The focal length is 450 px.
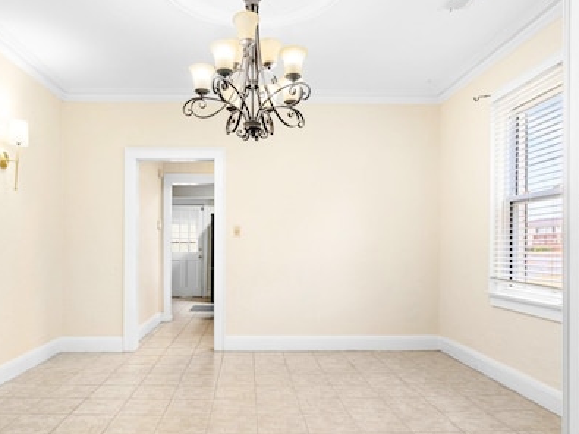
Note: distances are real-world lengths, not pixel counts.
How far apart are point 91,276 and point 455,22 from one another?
12.8ft

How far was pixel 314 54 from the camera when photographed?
12.7 feet

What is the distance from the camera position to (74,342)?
14.3 ft

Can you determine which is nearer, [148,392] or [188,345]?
[148,392]

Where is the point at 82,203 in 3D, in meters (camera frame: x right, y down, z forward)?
(-2.10, -0.13, 4.48)

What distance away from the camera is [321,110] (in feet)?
15.6

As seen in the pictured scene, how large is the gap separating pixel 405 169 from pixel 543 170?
1588 mm

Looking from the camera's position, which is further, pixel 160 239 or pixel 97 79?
pixel 160 239

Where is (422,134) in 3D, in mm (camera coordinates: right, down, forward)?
(1361, -838, 4836)

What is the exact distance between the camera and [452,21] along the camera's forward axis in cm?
340

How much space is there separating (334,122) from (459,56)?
4.21ft

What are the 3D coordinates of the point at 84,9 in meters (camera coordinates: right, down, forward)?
(-1.39, -1.39, 3.07)

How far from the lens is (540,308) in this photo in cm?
314

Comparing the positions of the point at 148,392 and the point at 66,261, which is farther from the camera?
the point at 66,261

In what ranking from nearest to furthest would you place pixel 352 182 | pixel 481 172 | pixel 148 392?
pixel 148 392 → pixel 481 172 → pixel 352 182

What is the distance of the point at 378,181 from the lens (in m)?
4.76

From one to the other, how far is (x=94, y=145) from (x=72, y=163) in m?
0.29

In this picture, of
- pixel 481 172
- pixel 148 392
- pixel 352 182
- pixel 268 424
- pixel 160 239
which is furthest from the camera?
pixel 160 239

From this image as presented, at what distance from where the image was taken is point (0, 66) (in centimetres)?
344

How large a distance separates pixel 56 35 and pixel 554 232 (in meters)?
3.86

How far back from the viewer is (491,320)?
3.77 meters

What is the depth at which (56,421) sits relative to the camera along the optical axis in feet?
8.56

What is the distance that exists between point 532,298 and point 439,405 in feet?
3.35
